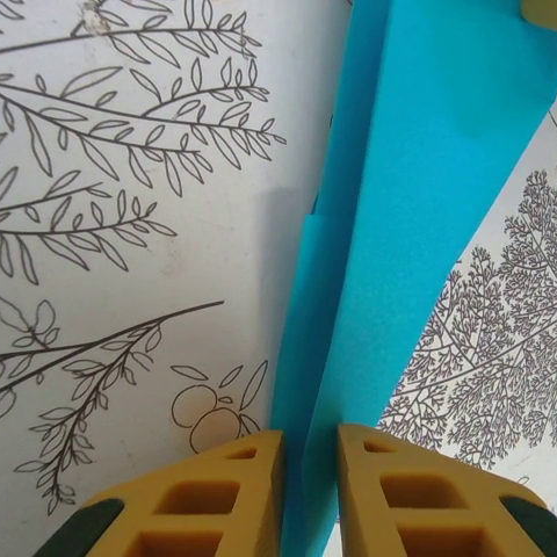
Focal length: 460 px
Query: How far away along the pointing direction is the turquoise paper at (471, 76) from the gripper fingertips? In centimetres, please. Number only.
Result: 4.1
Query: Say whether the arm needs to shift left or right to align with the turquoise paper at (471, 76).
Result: right
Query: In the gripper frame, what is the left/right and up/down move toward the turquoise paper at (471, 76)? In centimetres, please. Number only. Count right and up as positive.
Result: 3.6, 6.9
